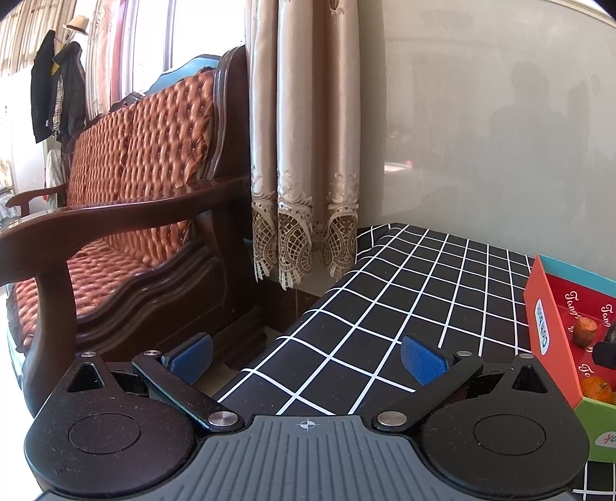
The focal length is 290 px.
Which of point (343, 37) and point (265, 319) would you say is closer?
point (343, 37)

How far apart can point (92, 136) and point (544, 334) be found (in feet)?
5.481

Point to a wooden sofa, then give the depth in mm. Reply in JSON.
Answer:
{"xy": [116, 216], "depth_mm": 347}

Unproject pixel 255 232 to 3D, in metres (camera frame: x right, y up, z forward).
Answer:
(-0.100, 0.065, 0.544)

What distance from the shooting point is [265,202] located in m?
0.513

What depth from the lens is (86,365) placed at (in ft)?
0.233

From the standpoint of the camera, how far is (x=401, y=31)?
402 millimetres

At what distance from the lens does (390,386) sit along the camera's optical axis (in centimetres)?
18.7

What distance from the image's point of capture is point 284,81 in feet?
1.342

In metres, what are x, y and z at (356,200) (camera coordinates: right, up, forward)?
(0.094, 0.127, 0.538)

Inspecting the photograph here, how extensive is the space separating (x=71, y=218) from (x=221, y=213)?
32.0 centimetres

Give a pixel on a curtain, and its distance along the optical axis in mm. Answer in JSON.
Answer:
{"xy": [304, 154], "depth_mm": 473}

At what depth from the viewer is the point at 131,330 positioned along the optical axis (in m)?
0.450

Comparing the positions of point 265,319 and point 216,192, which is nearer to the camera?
point 216,192

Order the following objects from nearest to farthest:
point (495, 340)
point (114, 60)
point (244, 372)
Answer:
1. point (244, 372)
2. point (495, 340)
3. point (114, 60)

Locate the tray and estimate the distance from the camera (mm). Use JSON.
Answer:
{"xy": [547, 320], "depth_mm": 177}

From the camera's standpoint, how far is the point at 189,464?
0.143 ft

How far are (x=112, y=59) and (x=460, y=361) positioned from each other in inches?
75.45

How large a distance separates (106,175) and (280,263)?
86.9 cm

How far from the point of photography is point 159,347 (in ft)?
1.650
